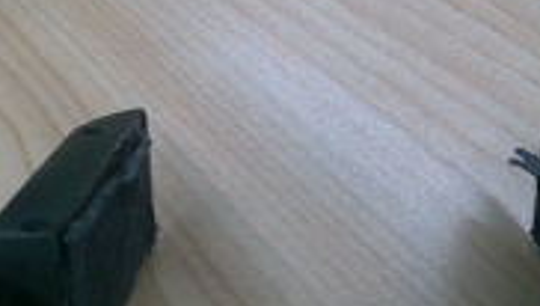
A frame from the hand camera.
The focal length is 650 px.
Compute the norm of the vector from the surface at (526,262) to the surface at (517,227). Use centimeters. Tell me briefly. About 0.6 centimetres apart.
How much depth separates the surface at (526,262) from the surface at (81,25)? Use centimeters. Answer in a sentence. It's 2.1 centimetres deeper.
How much distance separates the camera from the surface at (452,40)? Use centimeters. Answer in a sentence. That's 12.5 centimetres.
Find the real distance, not the image one, between the surface at (452,40) and the surface at (57,60). Use centimeters. Tell me briefly. About 7.7 centimetres, straight-line.
How far does the surface at (57,60) lie from the point of view of this shot? Use centimeters. Tell me briefly. 12.3 centimetres from the camera.
